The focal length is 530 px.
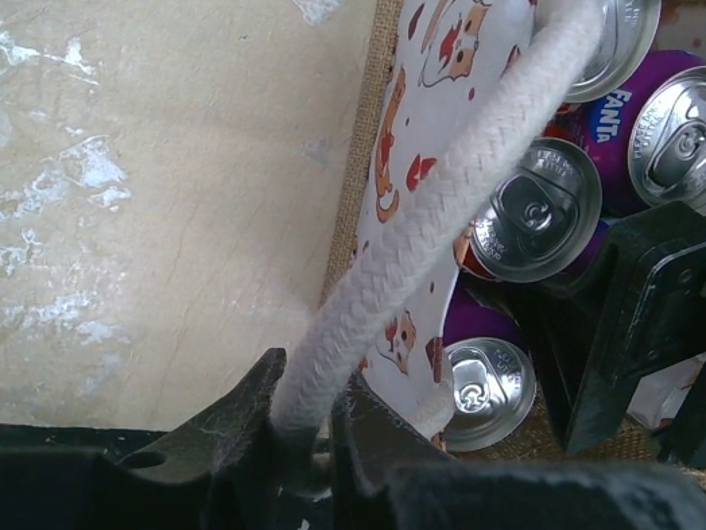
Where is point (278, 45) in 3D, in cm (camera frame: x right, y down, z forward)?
(-3.7, -10.9, 25.9)

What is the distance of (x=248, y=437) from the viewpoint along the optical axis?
82 mm

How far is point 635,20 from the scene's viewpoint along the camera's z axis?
177 mm

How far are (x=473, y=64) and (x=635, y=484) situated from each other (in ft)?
0.460

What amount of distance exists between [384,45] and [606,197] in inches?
5.29

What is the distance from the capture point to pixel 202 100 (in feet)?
0.845

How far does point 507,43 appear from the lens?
13.5 cm

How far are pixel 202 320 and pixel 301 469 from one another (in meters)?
0.208

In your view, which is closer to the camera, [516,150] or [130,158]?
[516,150]

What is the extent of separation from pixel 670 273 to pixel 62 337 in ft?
0.913

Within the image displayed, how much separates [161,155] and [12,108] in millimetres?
68

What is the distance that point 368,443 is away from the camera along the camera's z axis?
80 mm

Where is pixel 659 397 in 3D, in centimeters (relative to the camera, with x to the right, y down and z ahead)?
(13.4, 5.8, 23.1)

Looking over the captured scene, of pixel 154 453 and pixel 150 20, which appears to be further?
pixel 150 20

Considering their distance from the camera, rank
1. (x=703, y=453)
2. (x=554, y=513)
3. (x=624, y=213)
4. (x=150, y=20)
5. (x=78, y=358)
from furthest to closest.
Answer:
(x=78, y=358)
(x=150, y=20)
(x=624, y=213)
(x=703, y=453)
(x=554, y=513)

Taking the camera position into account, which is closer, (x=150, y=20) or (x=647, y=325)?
(x=647, y=325)

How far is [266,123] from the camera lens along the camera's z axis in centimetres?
26.9

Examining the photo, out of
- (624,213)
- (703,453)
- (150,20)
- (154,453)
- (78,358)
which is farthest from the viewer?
(78,358)

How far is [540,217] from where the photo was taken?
0.193m

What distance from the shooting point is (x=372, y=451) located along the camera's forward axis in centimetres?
7.6

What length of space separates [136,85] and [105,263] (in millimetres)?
92

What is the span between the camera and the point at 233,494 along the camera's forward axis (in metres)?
0.065

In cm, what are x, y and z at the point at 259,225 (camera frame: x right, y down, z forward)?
(-5.1, -2.1, 28.5)
